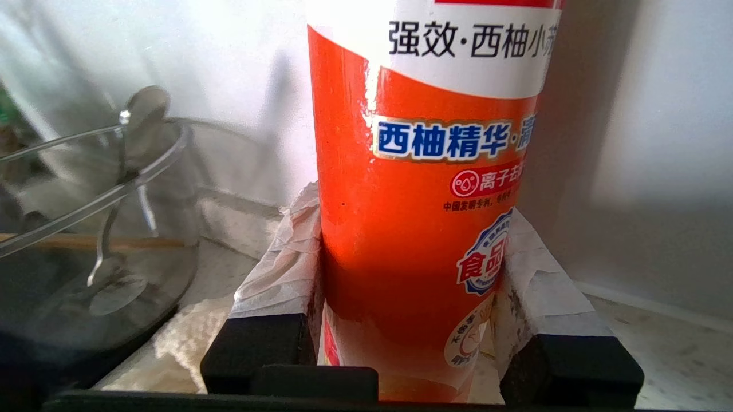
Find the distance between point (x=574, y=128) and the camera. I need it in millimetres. It's 113 mm away.
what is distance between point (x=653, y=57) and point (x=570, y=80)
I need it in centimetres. Straight line: 1.9 cm.
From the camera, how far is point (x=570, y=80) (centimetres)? Its depth is about 10.7 cm.
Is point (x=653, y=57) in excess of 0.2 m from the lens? no
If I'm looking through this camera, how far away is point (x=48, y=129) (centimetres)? Approximately 42.2 cm.
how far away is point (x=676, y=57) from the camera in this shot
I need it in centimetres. Its depth is about 9.2 cm.
